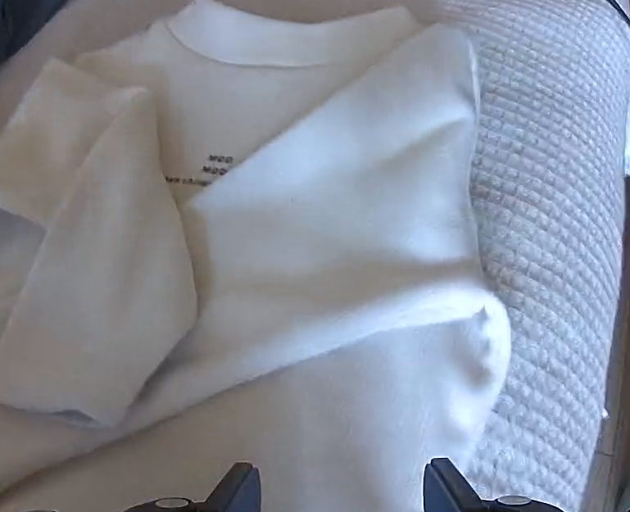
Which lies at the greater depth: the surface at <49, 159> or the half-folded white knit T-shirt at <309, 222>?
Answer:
the surface at <49, 159>
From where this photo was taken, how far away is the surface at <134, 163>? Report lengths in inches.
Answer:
12.5 in
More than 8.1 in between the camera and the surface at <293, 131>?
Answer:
yes
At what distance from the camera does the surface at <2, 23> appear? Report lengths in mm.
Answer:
457 mm
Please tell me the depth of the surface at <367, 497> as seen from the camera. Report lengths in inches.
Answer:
8.6 in
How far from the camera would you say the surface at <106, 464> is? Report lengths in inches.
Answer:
9.2 in
